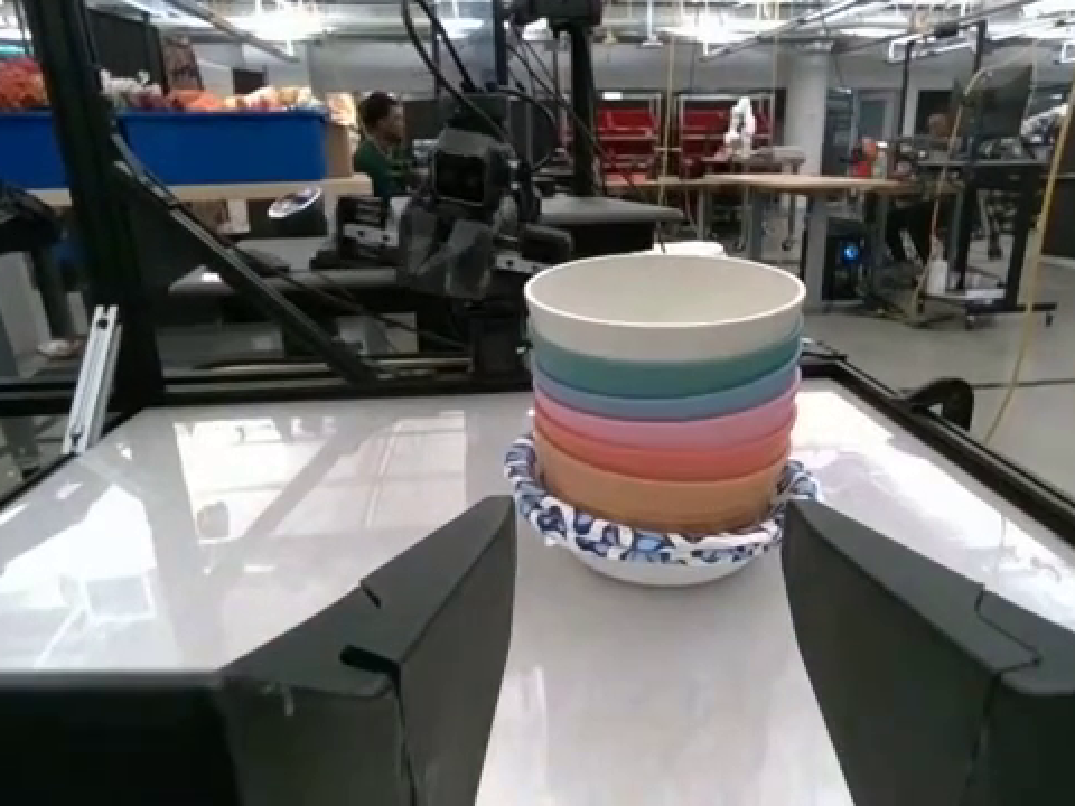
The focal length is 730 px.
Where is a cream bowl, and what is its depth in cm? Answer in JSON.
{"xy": [643, 305], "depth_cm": 46.3}
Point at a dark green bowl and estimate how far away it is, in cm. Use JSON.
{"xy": [628, 379], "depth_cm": 35.0}
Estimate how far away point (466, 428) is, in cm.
63.8
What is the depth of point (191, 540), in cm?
45.3
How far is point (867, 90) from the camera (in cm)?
485.9
